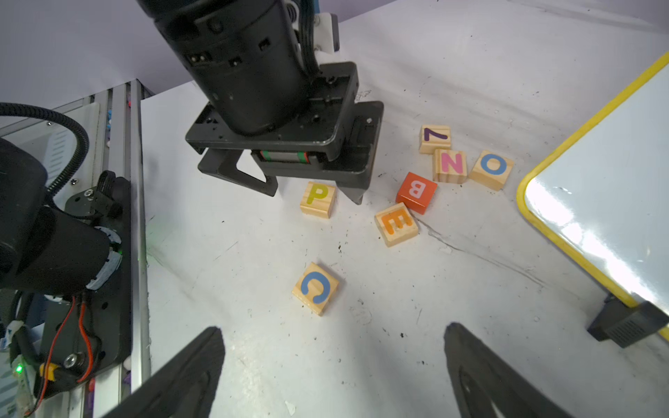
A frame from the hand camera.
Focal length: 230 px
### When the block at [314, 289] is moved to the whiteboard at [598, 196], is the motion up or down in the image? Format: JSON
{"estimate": "up"}

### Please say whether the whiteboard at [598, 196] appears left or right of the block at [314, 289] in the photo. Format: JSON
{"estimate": "right"}

